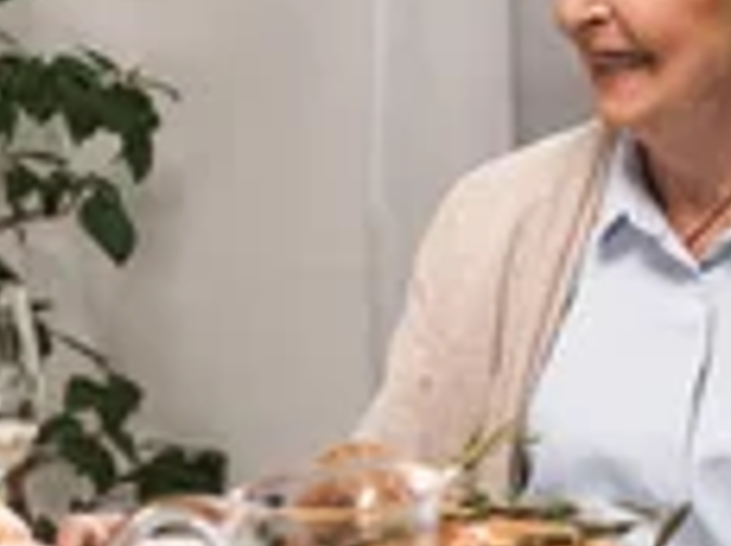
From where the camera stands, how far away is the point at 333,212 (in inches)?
195

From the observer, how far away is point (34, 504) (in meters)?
5.15

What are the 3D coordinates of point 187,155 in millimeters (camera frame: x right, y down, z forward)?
(-200, -133, 5036)

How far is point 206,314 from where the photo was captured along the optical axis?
16.6 ft

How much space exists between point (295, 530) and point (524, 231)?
1800mm

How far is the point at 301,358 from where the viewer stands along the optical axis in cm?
502

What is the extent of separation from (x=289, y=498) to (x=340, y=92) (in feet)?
10.3

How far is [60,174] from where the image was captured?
4.89 meters

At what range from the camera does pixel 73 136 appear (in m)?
4.74

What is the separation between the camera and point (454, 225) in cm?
356

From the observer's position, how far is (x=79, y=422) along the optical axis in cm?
496

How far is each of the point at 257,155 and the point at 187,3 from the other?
0.19 meters

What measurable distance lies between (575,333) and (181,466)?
1.56 meters

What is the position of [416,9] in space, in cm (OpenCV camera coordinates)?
(6, -29, 488)

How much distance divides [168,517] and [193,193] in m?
3.31

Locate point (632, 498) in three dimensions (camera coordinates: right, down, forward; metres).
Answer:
(0.20, 0.17, 3.39)

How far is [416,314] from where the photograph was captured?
11.7 ft
